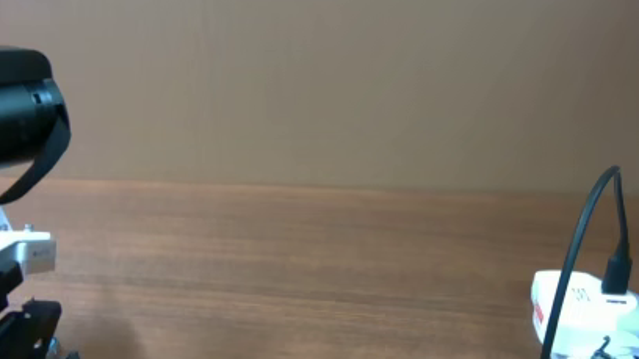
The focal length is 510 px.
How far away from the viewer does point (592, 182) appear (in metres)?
0.61

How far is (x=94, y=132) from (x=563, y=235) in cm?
58.3

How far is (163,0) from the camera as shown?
1.952ft

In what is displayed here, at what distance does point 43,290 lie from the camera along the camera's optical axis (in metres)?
0.46

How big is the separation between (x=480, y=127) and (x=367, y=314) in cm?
30.0

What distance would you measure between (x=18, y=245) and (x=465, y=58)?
1.548 feet

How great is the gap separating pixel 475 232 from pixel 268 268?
0.729ft

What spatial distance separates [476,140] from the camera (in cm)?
61.2

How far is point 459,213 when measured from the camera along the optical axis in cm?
57.4

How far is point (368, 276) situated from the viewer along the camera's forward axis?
464mm

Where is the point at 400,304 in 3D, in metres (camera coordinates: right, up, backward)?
(0.069, -0.106, -0.425)

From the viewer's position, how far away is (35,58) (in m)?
0.31

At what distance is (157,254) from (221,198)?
138 mm

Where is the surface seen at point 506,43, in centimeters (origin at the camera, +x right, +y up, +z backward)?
(20.8, 15.1, -56.3)

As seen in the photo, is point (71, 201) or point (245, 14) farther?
point (71, 201)

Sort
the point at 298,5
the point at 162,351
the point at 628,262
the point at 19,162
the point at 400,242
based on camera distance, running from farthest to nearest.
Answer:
the point at 298,5 → the point at 400,242 → the point at 162,351 → the point at 628,262 → the point at 19,162

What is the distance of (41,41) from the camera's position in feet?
2.08

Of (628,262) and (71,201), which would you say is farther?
(71,201)

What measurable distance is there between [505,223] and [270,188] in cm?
28.7

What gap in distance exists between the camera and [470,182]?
24.95 inches

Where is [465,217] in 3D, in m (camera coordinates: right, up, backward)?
(0.166, -0.043, -0.570)

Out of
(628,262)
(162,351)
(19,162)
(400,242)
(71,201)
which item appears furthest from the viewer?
(71,201)

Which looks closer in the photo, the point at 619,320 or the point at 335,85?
the point at 619,320
